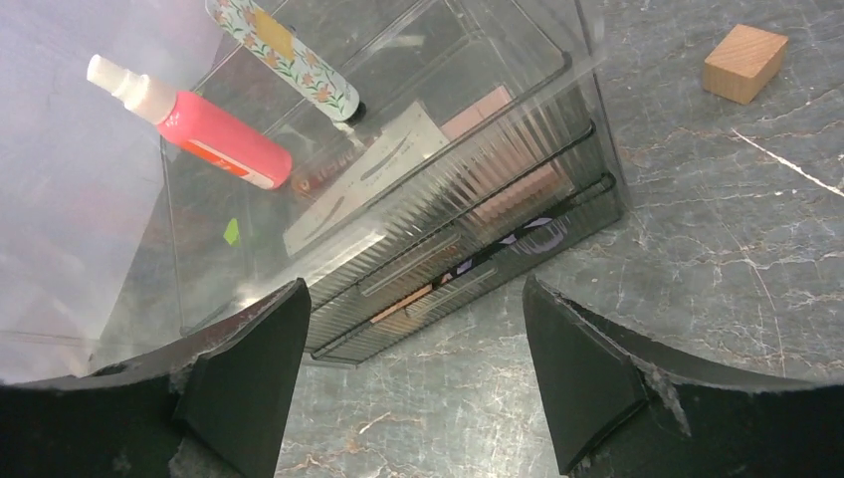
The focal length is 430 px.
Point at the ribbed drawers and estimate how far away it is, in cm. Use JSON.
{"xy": [475, 245], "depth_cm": 26.1}
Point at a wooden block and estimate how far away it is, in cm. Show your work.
Location: (745, 61)
Opposite edges: (711, 52), (775, 74)
Apparent size = √((775 - 711)² + (74 - 52)²) = 68 px
Real size ≈ 4.0 cm
Distance = focal length × real size / apparent size = 430 × 4.0 / 68 = 25.3 cm
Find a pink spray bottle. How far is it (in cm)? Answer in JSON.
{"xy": [214, 139], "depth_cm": 26.2}
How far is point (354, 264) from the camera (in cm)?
23.3
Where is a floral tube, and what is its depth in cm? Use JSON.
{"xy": [289, 55], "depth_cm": 23.3}
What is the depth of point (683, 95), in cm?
29.6
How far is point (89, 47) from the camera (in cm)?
61.9
